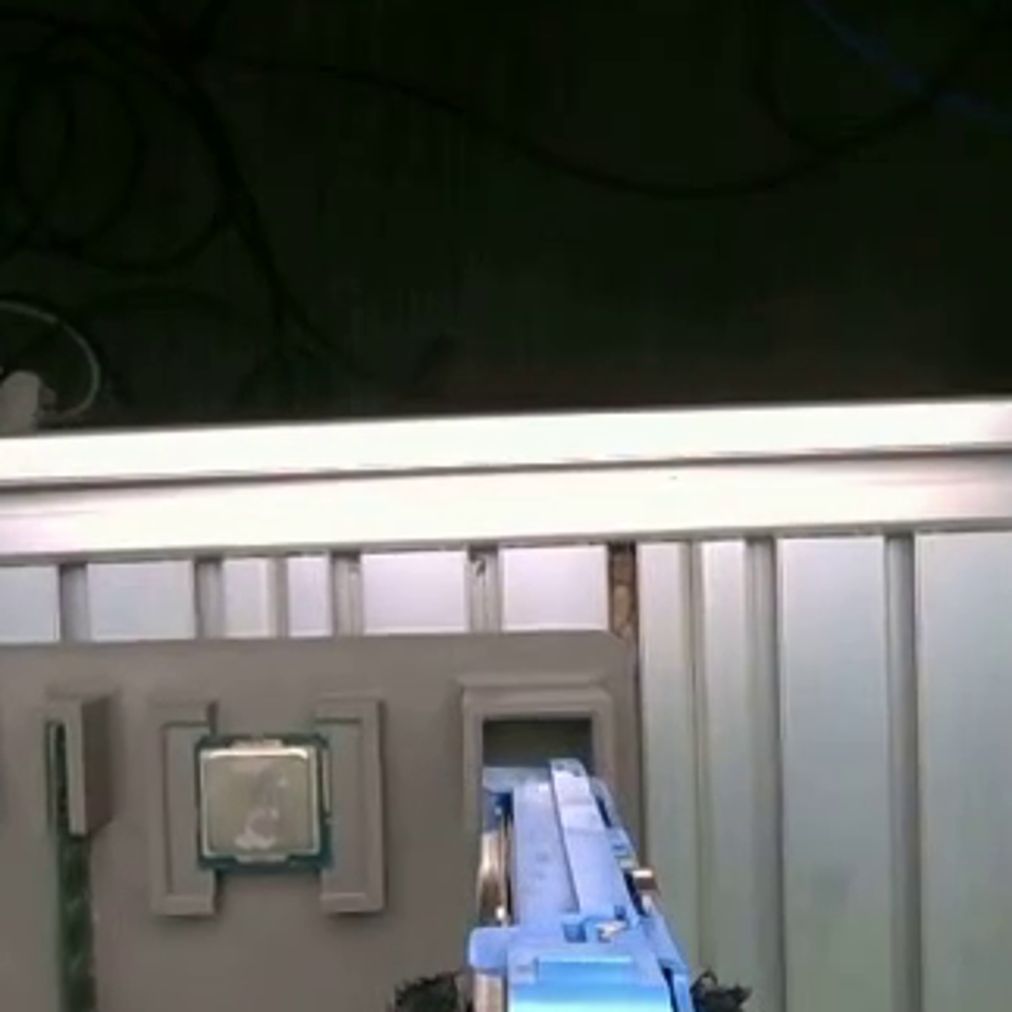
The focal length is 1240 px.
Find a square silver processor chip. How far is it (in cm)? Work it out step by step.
Pixel: (261, 816)
Edges: (198, 802), (324, 802)
Apparent size = 324 - 198 = 126 px
True size ≈ 3.5 cm
Distance from the camera = focal length · true size / apparent size = 1240 · 3.5 / 126 = 34.4 cm
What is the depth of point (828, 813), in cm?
35.8
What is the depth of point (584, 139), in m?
1.169
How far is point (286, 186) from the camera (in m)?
1.174
